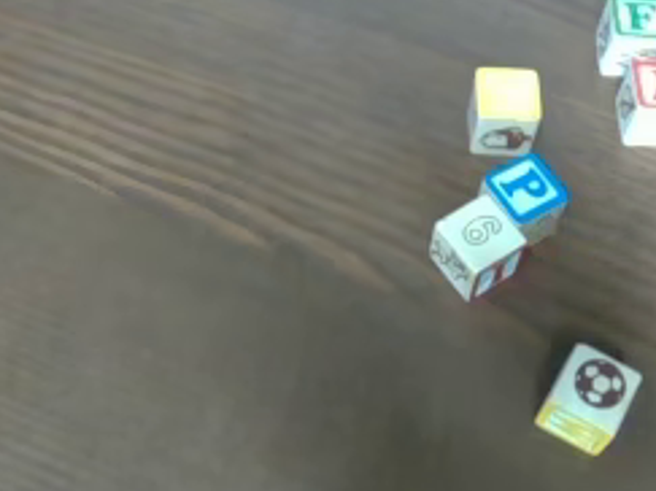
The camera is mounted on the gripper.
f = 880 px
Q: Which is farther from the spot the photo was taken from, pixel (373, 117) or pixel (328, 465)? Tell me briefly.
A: Pixel (373, 117) is farther.
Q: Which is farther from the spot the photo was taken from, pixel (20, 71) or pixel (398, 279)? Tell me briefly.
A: Pixel (20, 71) is farther.
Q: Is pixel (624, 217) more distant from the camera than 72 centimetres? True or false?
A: False
